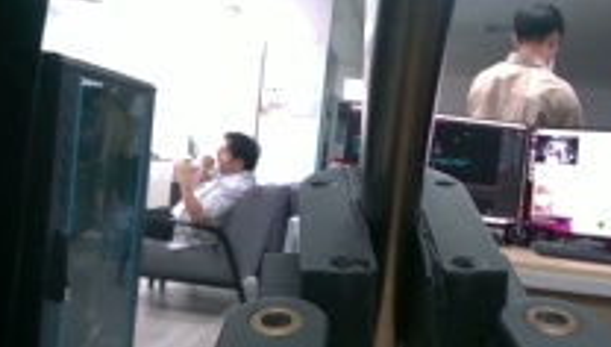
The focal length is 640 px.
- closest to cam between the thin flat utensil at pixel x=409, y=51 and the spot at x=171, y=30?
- the thin flat utensil at pixel x=409, y=51
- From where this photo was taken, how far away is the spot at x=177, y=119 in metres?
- 4.4 m
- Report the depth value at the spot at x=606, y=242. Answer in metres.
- 2.0 m
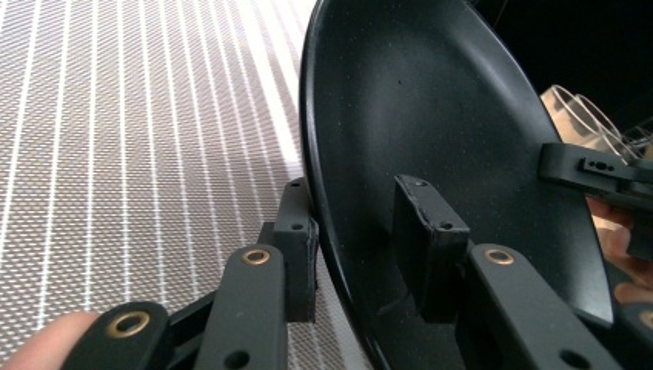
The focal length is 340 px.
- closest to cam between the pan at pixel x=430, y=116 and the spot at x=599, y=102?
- the pan at pixel x=430, y=116
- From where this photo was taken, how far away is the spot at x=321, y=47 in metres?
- 0.1 m
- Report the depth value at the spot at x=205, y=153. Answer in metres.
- 0.2 m
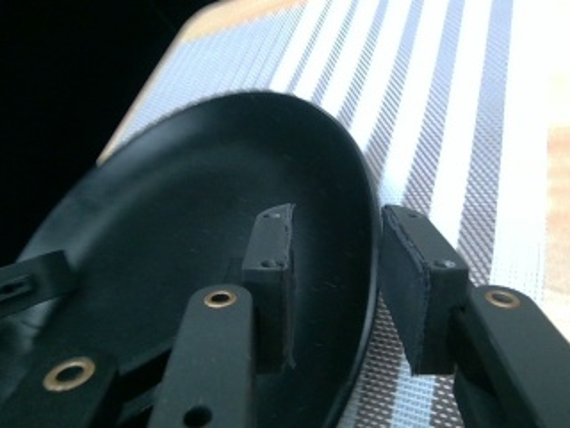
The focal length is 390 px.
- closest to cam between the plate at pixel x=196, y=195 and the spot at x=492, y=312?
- the spot at x=492, y=312
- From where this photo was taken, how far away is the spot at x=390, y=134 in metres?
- 0.2 m
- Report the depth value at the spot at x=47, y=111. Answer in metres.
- 0.9 m
